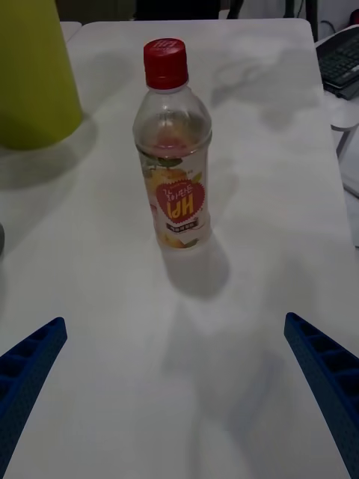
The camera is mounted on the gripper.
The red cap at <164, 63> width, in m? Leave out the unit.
0.030
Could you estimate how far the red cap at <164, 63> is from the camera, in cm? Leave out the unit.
19.7
